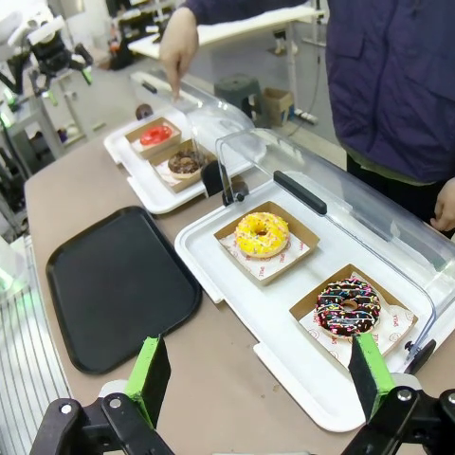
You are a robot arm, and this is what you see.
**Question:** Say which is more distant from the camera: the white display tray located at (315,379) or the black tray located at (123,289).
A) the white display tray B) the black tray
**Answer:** B)

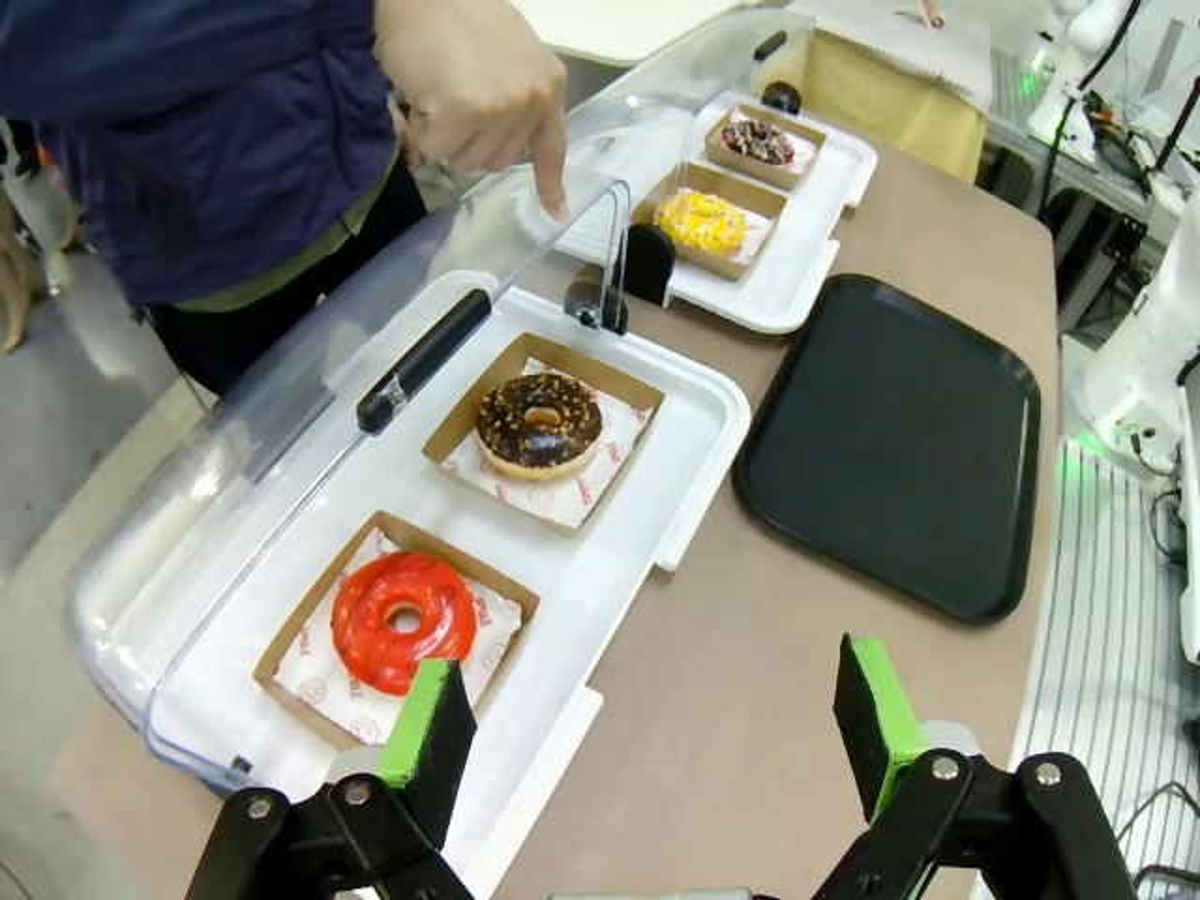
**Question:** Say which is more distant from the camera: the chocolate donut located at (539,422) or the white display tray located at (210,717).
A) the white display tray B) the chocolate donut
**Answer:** B)

